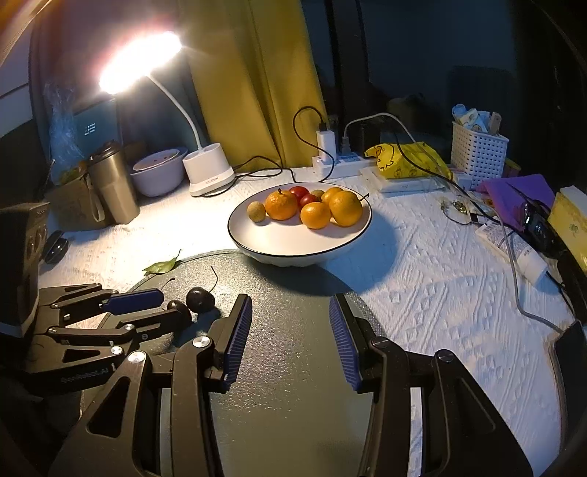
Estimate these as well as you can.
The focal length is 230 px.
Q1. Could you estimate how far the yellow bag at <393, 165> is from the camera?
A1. Around 12.7 inches.

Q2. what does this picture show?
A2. a robot gripper over a table with a bowl of fruit, a lit desk lamp and various household items around it.

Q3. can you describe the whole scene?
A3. a table with a white textured cover and a dark mat holds a shallow white bowl of fruit, with a lit white desk lamp behind it. there's a metal tumbler and a lavender pot on the left, and a yellow bag, a white basket and some cables on the right. black gripper fingers reach in from the bottom, another robot arm is at the left, and a yellow curtain hangs in front of dark windows.

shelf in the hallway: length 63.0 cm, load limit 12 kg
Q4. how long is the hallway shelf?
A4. 63.0 cm

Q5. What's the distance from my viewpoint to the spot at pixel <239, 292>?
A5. Around 8.8 inches.

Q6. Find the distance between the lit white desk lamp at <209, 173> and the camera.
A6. Around 17.8 inches.

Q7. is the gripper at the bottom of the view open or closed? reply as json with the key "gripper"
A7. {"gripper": "open"}

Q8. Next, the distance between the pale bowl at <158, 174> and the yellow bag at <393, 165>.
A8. Around 17.7 inches.

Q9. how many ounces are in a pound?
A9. 16 ounces

